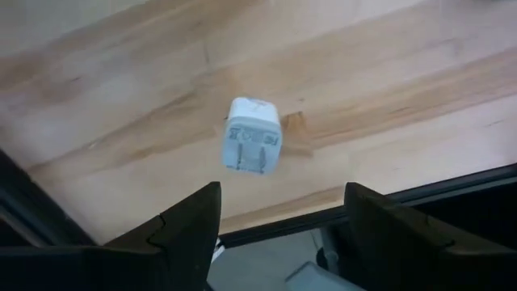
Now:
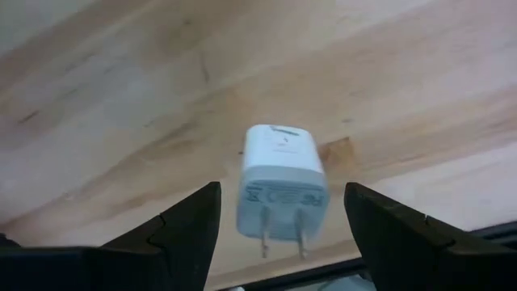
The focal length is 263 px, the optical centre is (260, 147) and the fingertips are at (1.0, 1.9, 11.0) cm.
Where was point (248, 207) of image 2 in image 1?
[229, 143]
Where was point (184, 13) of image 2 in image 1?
[200, 15]
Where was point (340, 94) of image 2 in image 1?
[297, 80]
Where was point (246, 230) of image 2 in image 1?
[227, 163]
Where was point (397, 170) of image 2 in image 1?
[335, 139]
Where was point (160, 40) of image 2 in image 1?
[178, 33]
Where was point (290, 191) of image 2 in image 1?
[257, 133]
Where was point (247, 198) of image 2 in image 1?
[229, 136]
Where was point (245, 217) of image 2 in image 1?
[227, 152]
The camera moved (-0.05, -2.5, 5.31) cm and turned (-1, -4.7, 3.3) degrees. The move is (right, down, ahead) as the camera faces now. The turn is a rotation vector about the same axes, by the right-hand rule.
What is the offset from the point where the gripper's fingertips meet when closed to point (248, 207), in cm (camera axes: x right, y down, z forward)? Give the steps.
In image 1: (229, 143)
Lens distortion: small
Corrected for the turn = (229, 143) rotated by (1, 4.7, -3.3) degrees = (250, 140)
Shift in y = 140 - 207 = -67 px
Pixels from centre = 140 - 147 = -7 px
Depth = (focal length * move down - pixels from centre * move ahead) / shift = (263 * (-2.5) - (-7) * 5.31) / (-67) = (-657.5 - (-37.17)) / (-67) = -620.33 / (-67) = 9.3 cm
Right of the camera = (x - centre x) * depth / focal length = (248 - 260) * 9.3 / 263 = -0.4 cm
Down from the camera = (y - centre y) * depth / focal length = (207 - 147) * 9.3 / 263 = 2.1 cm
From the fingertips = (right, down, depth) - fingertips = (-0.4, 2.1, 9.3) - (1.0, 1.9, 11.0) = (-1.4, 0.2, -1.7) cm
Between the fingers? yes
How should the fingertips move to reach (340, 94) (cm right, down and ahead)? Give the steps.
In image 1: (297, 80)
Lens distortion: small
Corrected for the turn = (297, 80) rotated by (1, 4.7, -3.3) degrees = (315, 71)
Shift in x = 315 - 340 = -25 px
Pixels from centre = 315 - 260 = 55 px
Depth = (focal length * move right - pixels from centre * move ahead) / shift = (263 * (-0.05) - 55 * 5.31) / (-25) = (-13.15 - 292.05) / (-25) = -305.2 / (-25) = 12.2 cm
Right of the camera = (x - centre x) * depth / focal length = (340 - 260) * 12.2 / 263 = 3.7 cm
Down from the camera = (y - centre y) * depth / focal length = (94 - 147) * 12.2 / 263 = -2.5 cm
From the fingertips = (right, down, depth) - fingertips = (3.7, -2.5, 12.2) - (1.0, 1.9, 11.0) = (2.7, -4.4, 1.2) cm
Between the fingers? no
